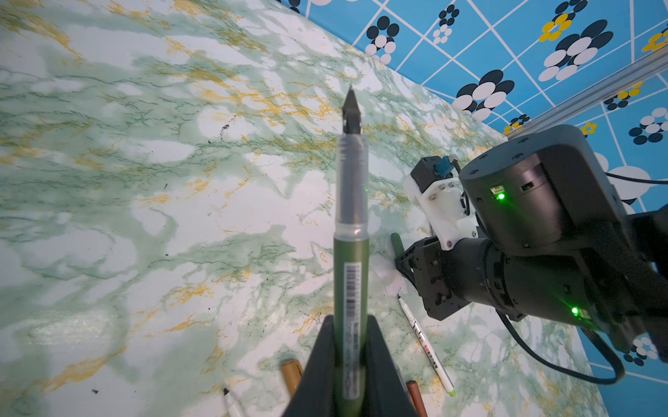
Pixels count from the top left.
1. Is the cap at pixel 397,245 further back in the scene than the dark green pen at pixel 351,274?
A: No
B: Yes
B
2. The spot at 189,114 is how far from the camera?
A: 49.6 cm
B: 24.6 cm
B
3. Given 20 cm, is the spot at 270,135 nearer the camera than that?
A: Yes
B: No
B
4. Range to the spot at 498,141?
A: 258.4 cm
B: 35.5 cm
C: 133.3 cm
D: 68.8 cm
D
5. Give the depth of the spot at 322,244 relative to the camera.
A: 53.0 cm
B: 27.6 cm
B
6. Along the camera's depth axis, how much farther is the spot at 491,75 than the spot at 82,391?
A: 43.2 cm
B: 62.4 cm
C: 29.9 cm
A
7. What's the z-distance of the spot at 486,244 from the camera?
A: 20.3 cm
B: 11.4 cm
A
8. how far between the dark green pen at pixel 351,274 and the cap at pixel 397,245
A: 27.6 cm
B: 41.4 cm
A
